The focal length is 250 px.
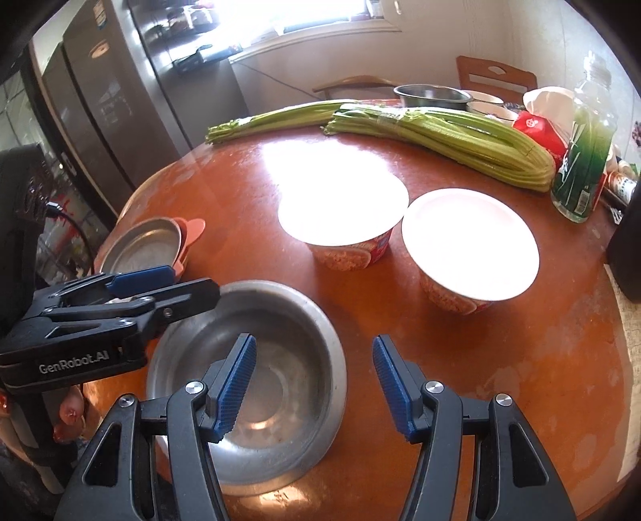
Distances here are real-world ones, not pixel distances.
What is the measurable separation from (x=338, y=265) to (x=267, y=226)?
0.378ft

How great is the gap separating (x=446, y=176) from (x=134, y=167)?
130.2cm

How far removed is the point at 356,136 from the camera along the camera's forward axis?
394 millimetres

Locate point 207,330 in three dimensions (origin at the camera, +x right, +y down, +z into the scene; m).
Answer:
(-0.088, 0.046, 0.184)

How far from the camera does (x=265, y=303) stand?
0.174 metres

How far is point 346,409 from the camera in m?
0.150

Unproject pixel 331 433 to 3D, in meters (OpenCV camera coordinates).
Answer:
(0.008, 0.080, 0.106)

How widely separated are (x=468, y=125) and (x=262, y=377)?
0.398 m

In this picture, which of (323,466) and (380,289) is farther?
(380,289)

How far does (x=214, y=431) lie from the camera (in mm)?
61

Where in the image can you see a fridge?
(112, 100)

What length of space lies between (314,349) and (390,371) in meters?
0.076

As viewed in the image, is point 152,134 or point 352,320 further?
point 152,134

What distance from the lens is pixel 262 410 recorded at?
159 millimetres

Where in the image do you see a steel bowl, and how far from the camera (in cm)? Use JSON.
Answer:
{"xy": [261, 385], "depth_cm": 17.1}

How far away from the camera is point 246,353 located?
10.3 centimetres

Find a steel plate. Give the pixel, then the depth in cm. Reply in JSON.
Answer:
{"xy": [140, 245], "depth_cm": 28.1}

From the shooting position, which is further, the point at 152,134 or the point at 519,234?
the point at 152,134

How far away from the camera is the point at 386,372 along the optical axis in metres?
0.096

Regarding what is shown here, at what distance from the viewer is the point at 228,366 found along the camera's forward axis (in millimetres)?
89
